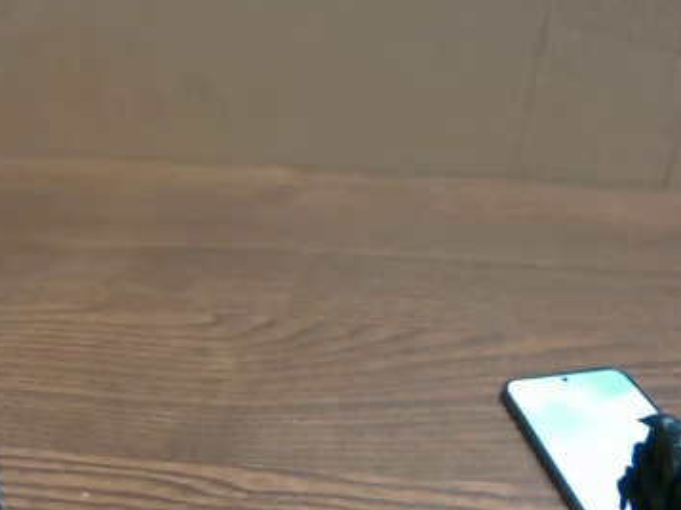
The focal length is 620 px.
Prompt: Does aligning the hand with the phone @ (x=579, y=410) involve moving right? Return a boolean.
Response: true

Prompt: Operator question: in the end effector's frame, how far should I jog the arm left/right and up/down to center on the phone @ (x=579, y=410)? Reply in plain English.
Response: The in-plane displacement from the gripper axis to the phone @ (x=579, y=410) amounts to 0.151 metres to the right and 0.148 metres down.

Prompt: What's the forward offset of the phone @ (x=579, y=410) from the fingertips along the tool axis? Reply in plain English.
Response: The approach-axis offset between the TCP and the phone @ (x=579, y=410) is 0.184 metres.

